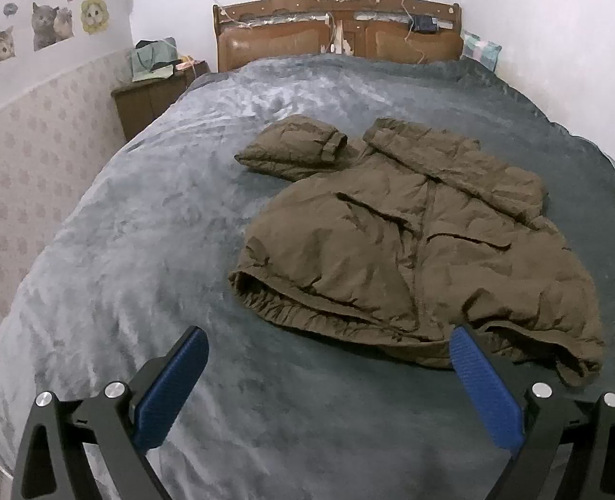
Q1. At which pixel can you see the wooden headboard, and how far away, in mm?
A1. [337, 33], 1575 mm

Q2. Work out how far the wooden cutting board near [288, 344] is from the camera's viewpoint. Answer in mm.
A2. No wooden cutting board in view, so I can't say.

